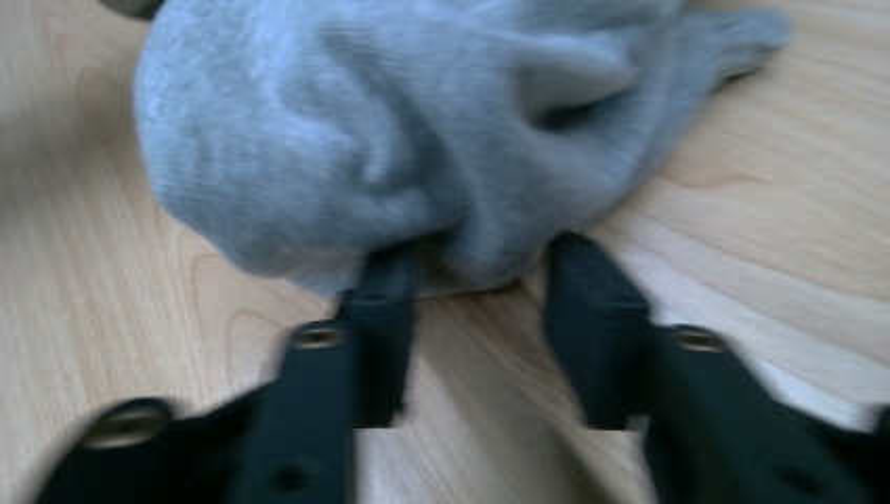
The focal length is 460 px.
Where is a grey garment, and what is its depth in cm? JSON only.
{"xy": [359, 124], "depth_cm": 8.2}
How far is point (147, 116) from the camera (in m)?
0.09
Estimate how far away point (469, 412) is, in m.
0.11
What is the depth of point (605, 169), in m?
0.10
